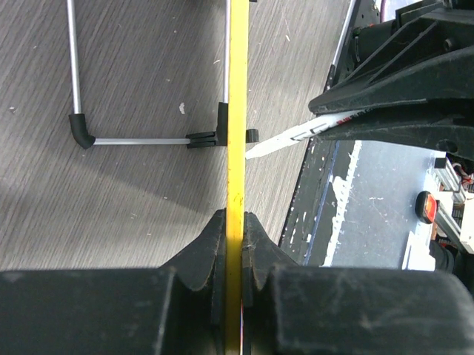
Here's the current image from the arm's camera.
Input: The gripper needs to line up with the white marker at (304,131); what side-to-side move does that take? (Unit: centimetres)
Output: right by 4.4 cm
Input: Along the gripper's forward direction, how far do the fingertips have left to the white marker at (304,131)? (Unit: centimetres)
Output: 6.8 cm
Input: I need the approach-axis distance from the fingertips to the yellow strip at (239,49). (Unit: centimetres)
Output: 1.5 cm
